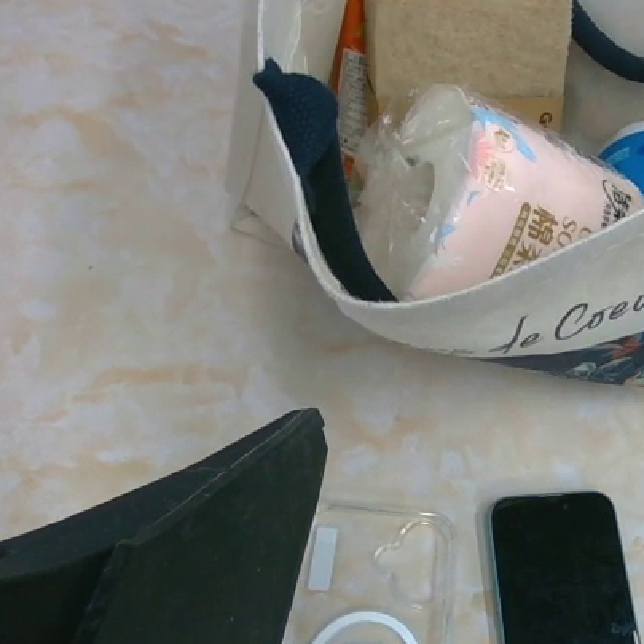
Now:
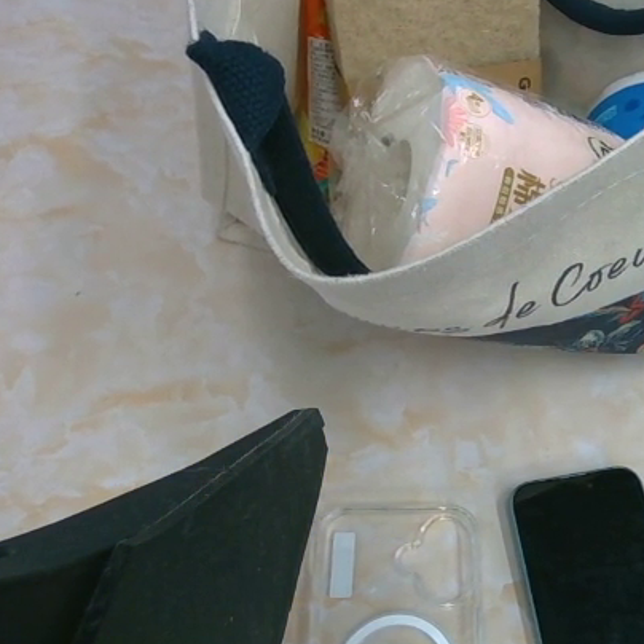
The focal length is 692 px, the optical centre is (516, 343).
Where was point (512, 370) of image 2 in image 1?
[502, 387]
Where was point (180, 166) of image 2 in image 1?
[202, 153]
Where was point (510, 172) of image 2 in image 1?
[527, 208]
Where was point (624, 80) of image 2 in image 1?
[639, 124]
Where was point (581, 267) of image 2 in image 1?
[585, 307]
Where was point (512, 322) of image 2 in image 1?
[515, 350]
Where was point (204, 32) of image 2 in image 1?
[269, 61]
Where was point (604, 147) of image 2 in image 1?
[616, 191]
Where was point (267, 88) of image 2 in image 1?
[322, 119]
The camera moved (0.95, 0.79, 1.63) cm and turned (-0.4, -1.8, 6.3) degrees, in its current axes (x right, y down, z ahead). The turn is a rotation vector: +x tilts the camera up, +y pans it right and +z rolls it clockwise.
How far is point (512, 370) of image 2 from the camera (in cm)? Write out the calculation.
Match in image 1: (502, 387)
Lens distortion: small
With the camera's turn undone = (502, 387) rotated by (0.4, 1.8, -6.3) degrees = (528, 382)
Parallax in x = 528 - 512 = 16 px
Pixels from centre = 528 - 516 = 12 px
Depth = (focal length * move right - pixels from centre * move ahead) / parallax = (692 * 0.95 - 12 * 1.63) / 16 = (657.4 - 19.56) / 16 = 637.84 / 16 = 39.9 cm
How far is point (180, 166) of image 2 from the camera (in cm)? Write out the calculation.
Match in image 1: (202, 153)
Lens distortion: small
With the camera's turn undone = (202, 153) rotated by (0.4, 1.8, -6.3) degrees = (208, 185)
Parallax in x = 208 - 180 = 28 px
Pixels from centre = 208 - 516 = -308 px
Depth = (focal length * move right - pixels from centre * move ahead) / parallax = (692 * 0.95 - (-308) * 1.63) / 28 = (657.4 - (-502.04)) / 28 = 1159.44 / 28 = 41.4 cm
